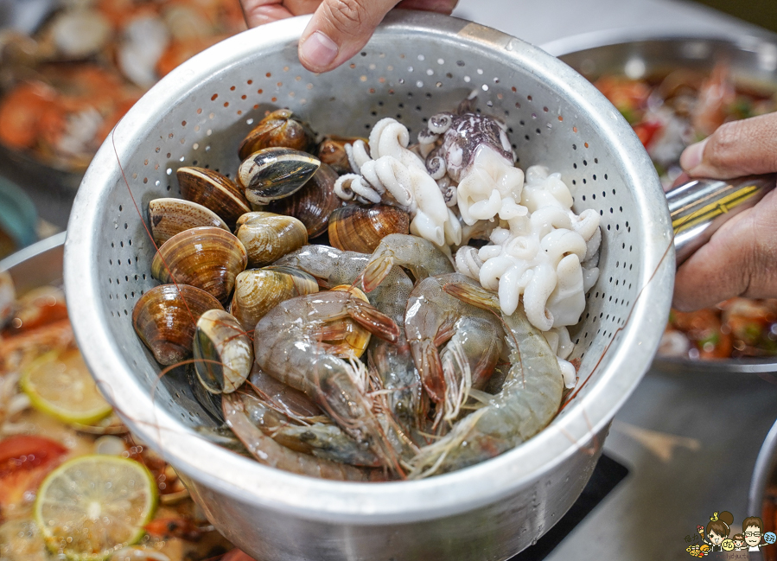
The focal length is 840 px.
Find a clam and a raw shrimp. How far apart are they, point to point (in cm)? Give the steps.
Clam: at (201, 260), depth ≈ 36.6 cm
Raw shrimp: at (506, 405), depth ≈ 33.9 cm
Gap in the image plane ≈ 14.2 cm
Depth gap = 36.6 - 33.9 = 2.7 cm
Total distance = √(gap in the image plane² + depth gap²) = √(14.2² + 2.7²) = 14.5 cm
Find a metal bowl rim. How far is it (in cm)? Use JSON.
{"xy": [402, 492], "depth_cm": 28.1}
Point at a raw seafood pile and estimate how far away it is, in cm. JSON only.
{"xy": [371, 296], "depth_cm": 38.1}
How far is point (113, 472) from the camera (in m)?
0.44
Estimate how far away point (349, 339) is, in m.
0.37
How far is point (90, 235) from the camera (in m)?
0.34
